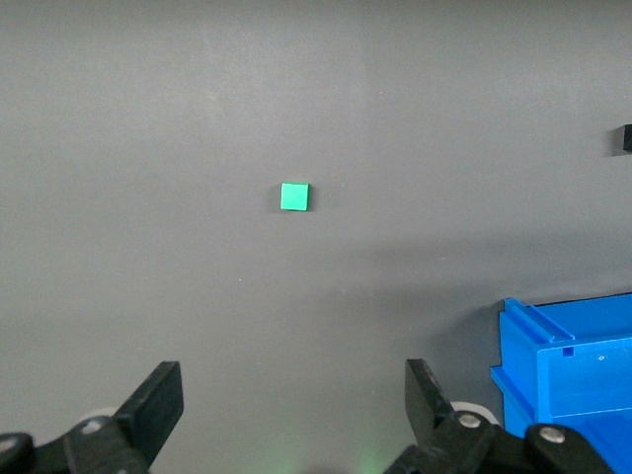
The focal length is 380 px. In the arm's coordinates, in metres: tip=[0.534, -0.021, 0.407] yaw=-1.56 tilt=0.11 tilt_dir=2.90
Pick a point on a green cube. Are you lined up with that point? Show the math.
Green cube: pixel (295, 197)
Going straight down, the gripper lands at: (319, 228)
Error right in the image ≈ -0.031 m
Error up in the image ≈ 0.048 m
Image right, in the arm's axes = (cos(yaw), sin(yaw)) = (cos(-1.56), sin(-1.56)) = (0.011, -1.000)
Image up, in the arm's axes = (-sin(yaw), cos(yaw)) = (1.000, 0.011)
Move = error right × image right + error up × image up = -0.031 × (0.011, -1.000) + 0.048 × (1.000, 0.011) = (0.048, 0.032) m
New position = tip + move = (0.534, -0.021) + (0.048, 0.032) = (0.582, 0.011) m
Length of the move = √(0.048² + 0.032²) = 0.058 m
Lined up (within 0.02 m)? 0.058 ≥ 0.02, so no
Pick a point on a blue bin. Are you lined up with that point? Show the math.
Blue bin: pixel (562, 347)
Going straight down, the gripper lands at: (319, 228)
Error right in the image ≈ 0.286 m
Error up in the image ≈ -0.122 m
Image right, in the arm's axes = (cos(yaw), sin(yaw)) = (cos(-1.56), sin(-1.56)) = (0.011, -1.000)
Image up, in the arm's axes = (-sin(yaw), cos(yaw)) = (1.000, 0.011)
Move = error right × image right + error up × image up = 0.286 × (0.011, -1.000) + (-0.122) × (1.000, 0.011) = (-0.119, -0.287) m
New position = tip + move = (0.534, -0.021) + (-0.119, -0.287) = (0.415, -0.308) m
Length of the move = √((-0.119)² + (-0.287)²) = 0.311 m
Lined up (within 0.02 m)? 0.311 ≥ 0.02, so no
